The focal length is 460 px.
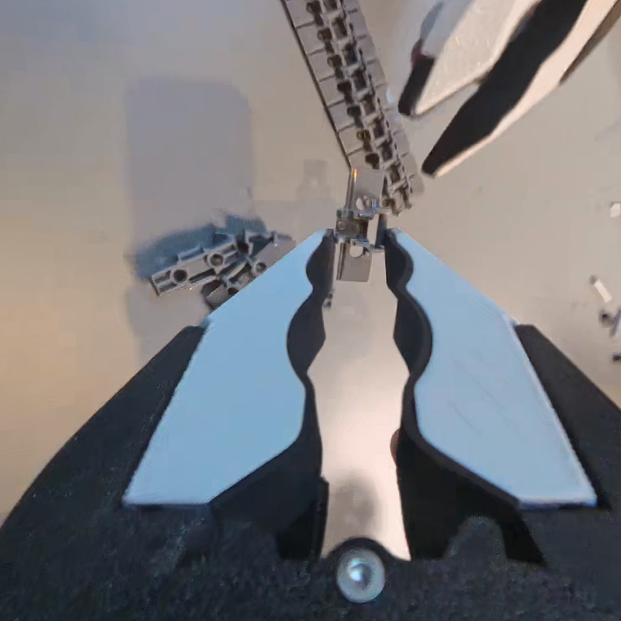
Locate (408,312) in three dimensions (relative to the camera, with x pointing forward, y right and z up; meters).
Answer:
(0.101, 0.023, 0.000)

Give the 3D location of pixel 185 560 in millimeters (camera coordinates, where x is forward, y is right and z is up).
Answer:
(61, -15, -31)

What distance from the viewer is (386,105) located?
0.741 feet

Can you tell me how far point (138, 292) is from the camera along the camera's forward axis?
199 mm

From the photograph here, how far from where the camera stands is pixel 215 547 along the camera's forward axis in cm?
6.7

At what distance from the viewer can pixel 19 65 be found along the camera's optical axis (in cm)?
17.2

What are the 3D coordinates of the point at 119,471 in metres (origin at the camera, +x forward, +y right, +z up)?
(0.072, -0.027, -0.023)

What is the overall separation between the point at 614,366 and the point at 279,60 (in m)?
0.33

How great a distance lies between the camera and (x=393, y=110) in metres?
0.23

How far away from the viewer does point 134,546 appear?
6.3 cm

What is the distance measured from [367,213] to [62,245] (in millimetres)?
120

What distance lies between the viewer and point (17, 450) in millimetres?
193

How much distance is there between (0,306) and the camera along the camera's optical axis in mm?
183

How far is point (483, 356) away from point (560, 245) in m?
0.26

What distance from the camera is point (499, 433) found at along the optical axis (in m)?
0.07
